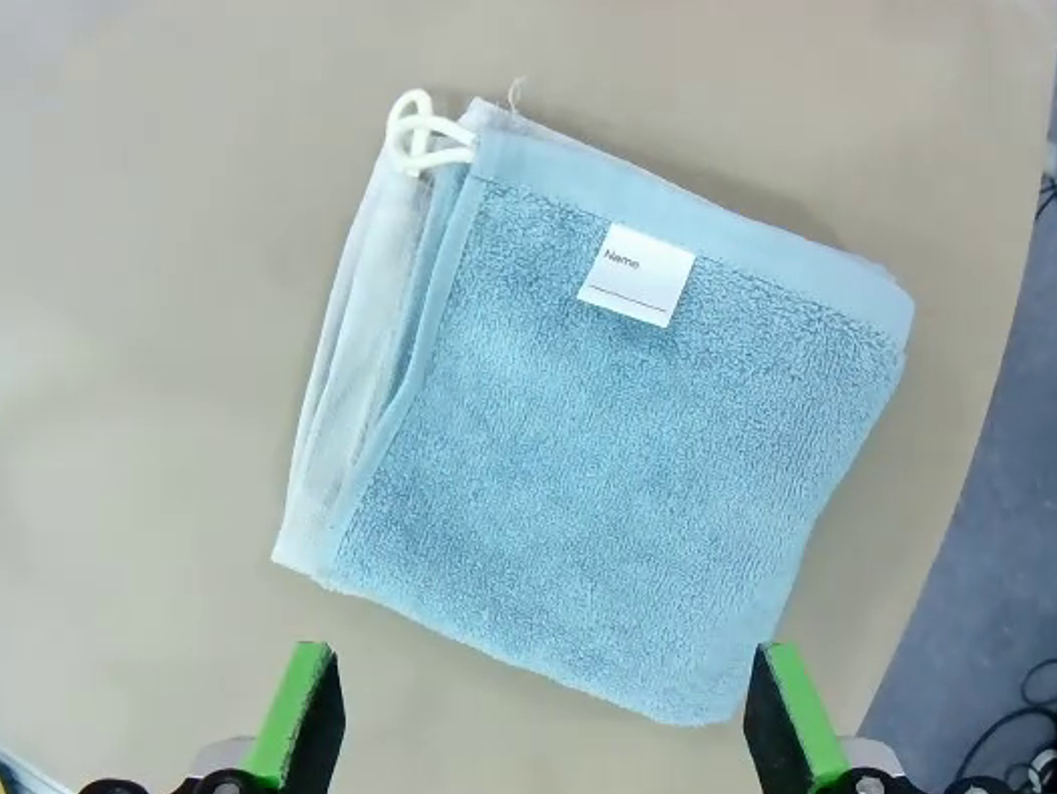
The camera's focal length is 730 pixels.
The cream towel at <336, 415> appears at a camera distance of 0.263 m.
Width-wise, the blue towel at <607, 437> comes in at 0.206 m.
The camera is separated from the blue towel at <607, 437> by 0.255 m.
